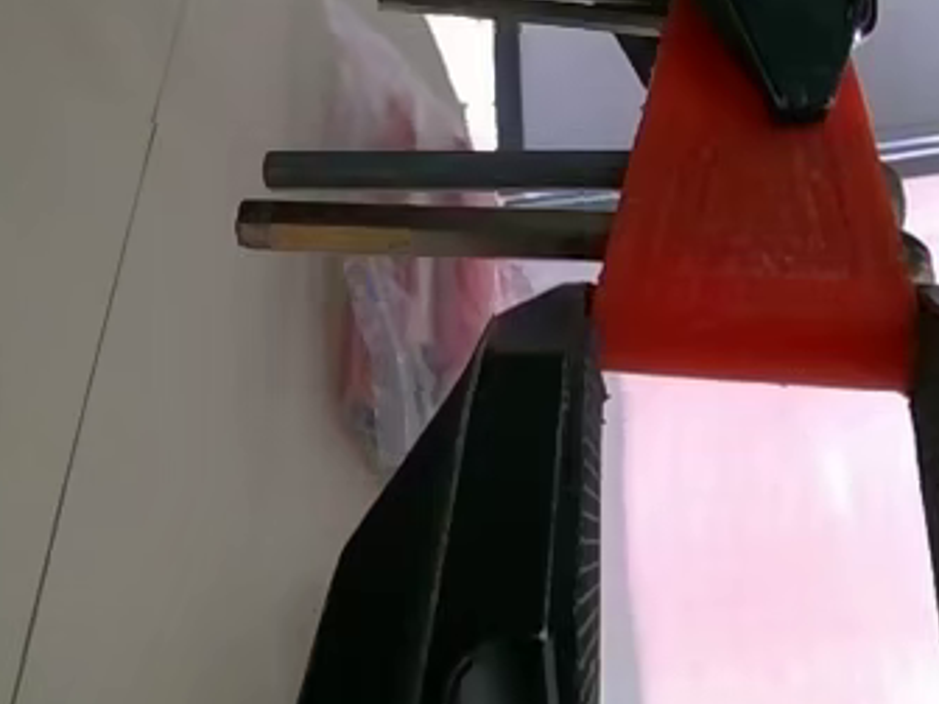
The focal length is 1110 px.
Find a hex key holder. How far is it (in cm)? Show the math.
Pixel: (755, 233)
Opposite edges: (624, 179), (889, 199)
Span in the image = √((889 - 624)² + (199 - 179)²) = 266 px
Real span ≈ 2.4 cm
Depth = focal length × real span / span in the image = 1110 × 2.4 / 266 = 10.0 cm
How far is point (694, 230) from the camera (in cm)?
9.9
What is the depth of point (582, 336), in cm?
8.7
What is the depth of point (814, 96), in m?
0.105
